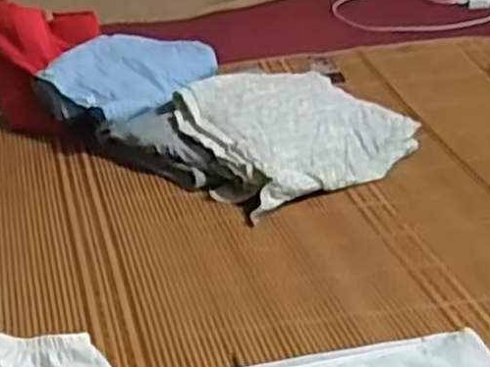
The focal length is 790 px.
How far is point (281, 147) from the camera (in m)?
1.024
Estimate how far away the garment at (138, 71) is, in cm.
113.0
